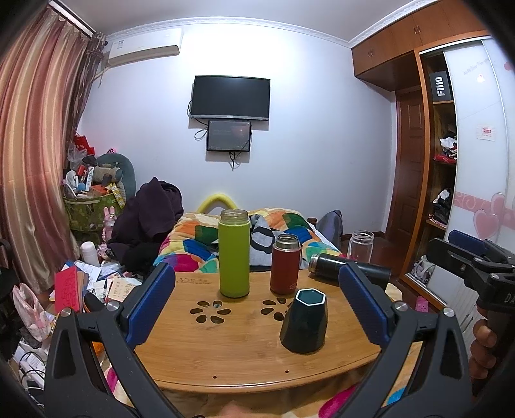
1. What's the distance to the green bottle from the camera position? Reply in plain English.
The distance from the camera to the green bottle comes out to 36.4 cm.
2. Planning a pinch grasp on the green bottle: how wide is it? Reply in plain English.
To grasp the green bottle, the gripper must open about 6.0 cm.
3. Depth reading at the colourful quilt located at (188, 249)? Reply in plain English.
The range from the camera to the colourful quilt is 79.7 cm.
